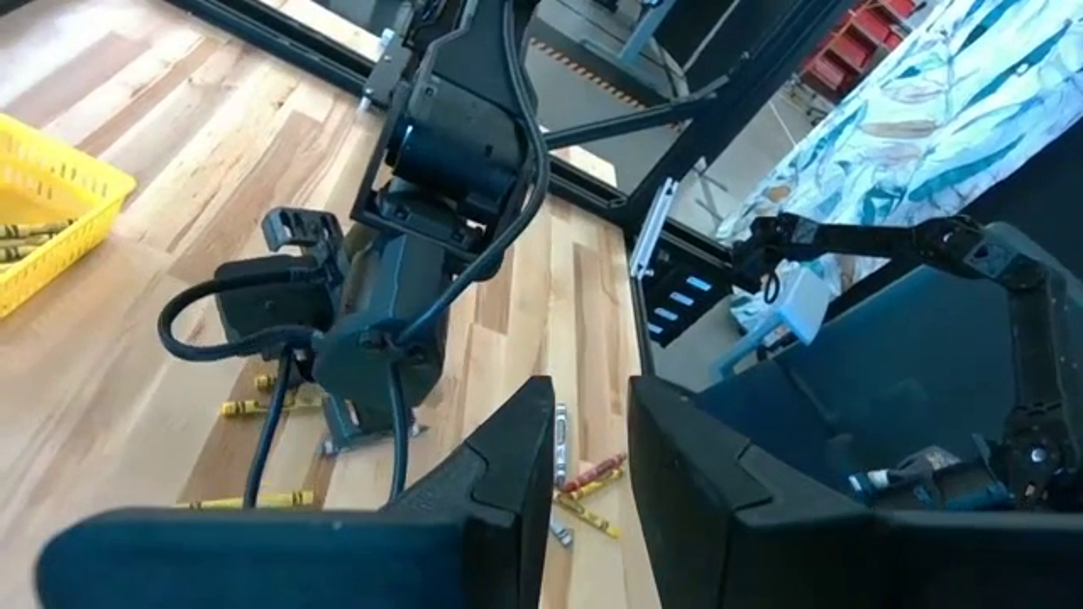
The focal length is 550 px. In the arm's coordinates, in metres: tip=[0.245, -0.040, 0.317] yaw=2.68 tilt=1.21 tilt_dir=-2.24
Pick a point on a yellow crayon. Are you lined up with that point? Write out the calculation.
Yellow crayon: pixel (566, 501)
Where the gripper would land if lowered vertically: below the picture
Error right in the picture ≈ 0.190 m
Error up in the picture ≈ 0.173 m
Picture right, in the arm's axes = (cos(yaw), sin(yaw)) = (cos(2.68), sin(2.68)) = (-0.895, 0.445)
Picture up, in the arm's axes = (-sin(yaw), cos(yaw)) = (-0.445, -0.895)
Move = error right × picture right + error up × picture up = 0.190 × (-0.895, 0.445) + 0.173 × (-0.445, -0.895) = (-0.247, -0.070) m
Target = tip + move = (0.245, -0.040) + (-0.247, -0.070) = (-0.002, -0.110) m
Length of the move = √((-0.247)² + (-0.070)²) = 0.257 m
Lined up (within 0.02 m)? 0.257 ≥ 0.02, so no
